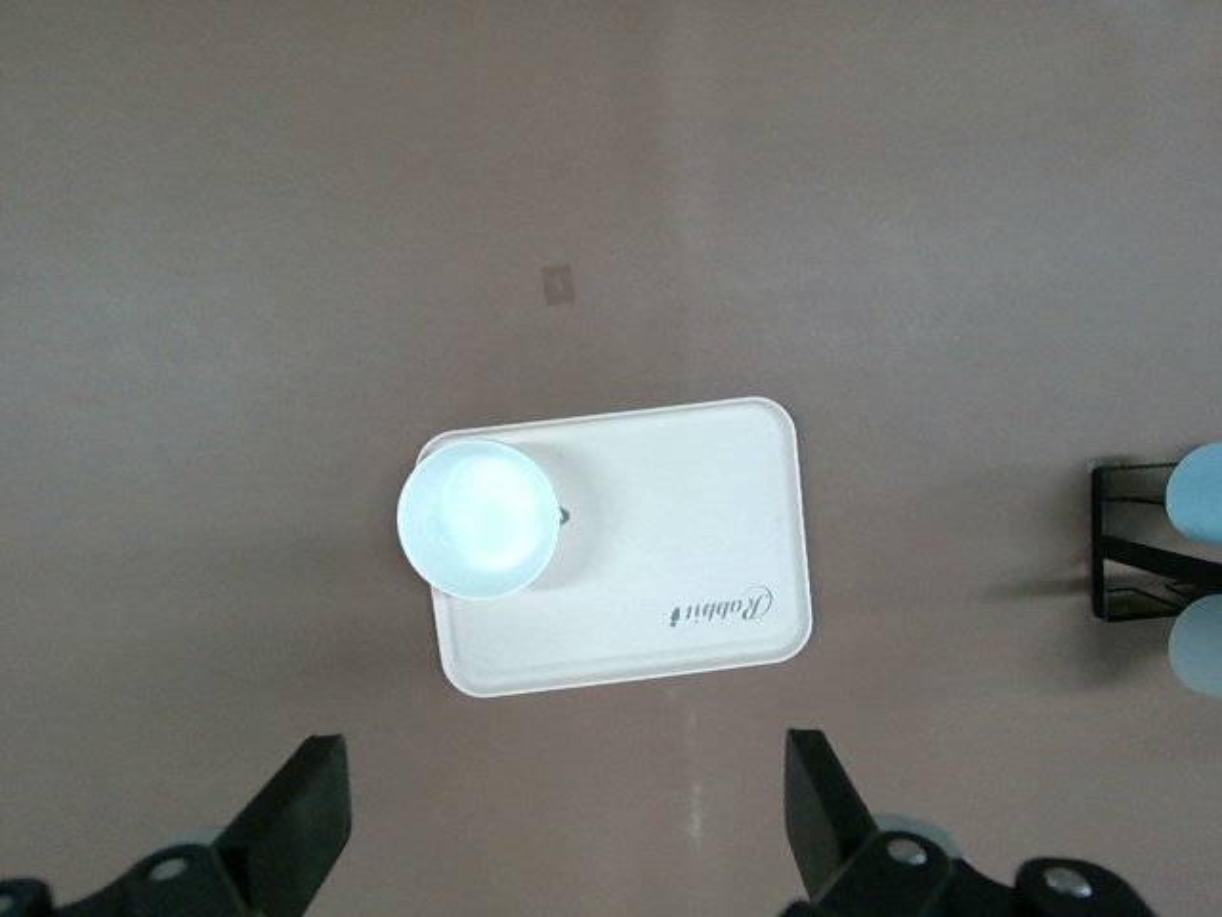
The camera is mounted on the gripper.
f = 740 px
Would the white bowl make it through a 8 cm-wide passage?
No.
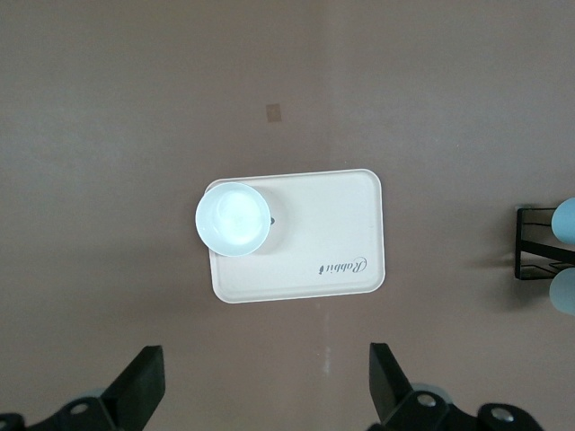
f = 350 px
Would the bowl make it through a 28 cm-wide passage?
Yes.
